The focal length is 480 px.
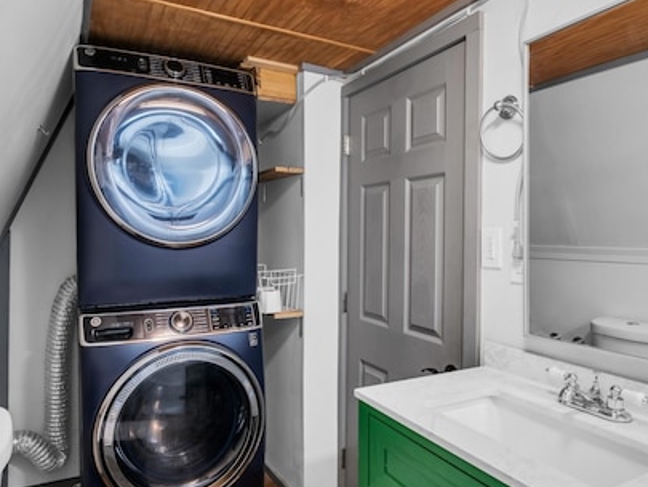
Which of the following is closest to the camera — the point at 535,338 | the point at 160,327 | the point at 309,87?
the point at 535,338

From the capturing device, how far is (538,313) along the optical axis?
1.59 meters

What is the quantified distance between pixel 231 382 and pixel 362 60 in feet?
5.36

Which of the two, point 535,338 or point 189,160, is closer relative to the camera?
point 535,338

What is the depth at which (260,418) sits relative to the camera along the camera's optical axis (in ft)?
6.95

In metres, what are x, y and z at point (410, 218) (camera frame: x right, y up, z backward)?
(0.37, 0.11, -2.08)

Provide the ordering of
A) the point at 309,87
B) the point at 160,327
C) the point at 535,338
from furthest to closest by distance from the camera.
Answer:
1. the point at 309,87
2. the point at 160,327
3. the point at 535,338

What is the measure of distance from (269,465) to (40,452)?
117cm

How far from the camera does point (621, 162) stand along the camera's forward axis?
1.39 metres

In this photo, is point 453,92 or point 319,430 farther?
point 319,430

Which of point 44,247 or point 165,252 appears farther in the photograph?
point 44,247

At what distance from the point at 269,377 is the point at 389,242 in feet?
3.84

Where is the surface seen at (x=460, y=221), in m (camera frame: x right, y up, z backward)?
(0.52, 0.08, -1.83)

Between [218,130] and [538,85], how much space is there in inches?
49.8

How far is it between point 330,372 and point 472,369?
972mm

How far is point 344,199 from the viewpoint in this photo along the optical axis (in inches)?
98.1

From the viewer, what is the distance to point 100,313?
1883 mm

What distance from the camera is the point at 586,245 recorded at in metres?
1.49

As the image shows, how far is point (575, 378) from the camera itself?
1398 mm

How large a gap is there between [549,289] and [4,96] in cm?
170

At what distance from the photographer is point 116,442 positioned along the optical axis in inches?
73.6

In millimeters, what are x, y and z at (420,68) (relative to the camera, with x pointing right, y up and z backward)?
(407, 744, -2003)

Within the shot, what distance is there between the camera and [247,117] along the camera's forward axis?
213 centimetres
